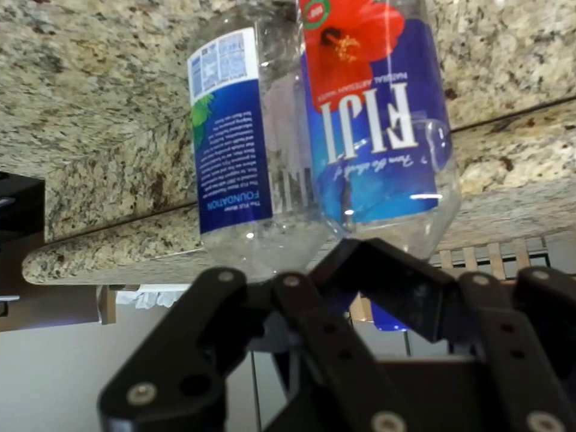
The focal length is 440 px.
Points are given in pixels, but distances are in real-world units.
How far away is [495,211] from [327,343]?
0.24 m

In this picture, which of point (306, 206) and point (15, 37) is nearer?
point (306, 206)

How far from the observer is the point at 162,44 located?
0.27m

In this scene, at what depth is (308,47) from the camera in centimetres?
19.9

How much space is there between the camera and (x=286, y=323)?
107 millimetres

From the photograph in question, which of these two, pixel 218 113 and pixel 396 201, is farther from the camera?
pixel 218 113

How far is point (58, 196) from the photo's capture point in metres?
0.45

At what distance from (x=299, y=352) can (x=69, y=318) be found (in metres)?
3.28

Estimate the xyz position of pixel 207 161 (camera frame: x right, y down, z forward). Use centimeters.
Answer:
(-4.2, -2.9, 23.0)

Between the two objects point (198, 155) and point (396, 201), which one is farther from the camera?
point (198, 155)

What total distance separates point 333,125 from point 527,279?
9.8 cm

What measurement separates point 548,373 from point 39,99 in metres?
0.35

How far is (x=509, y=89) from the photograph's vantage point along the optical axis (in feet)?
0.78

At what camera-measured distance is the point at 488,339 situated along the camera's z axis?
0.303 ft

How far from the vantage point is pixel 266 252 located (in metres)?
0.22

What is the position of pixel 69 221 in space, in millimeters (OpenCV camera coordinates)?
(-216, 6, 433)

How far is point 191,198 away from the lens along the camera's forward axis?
0.35 meters
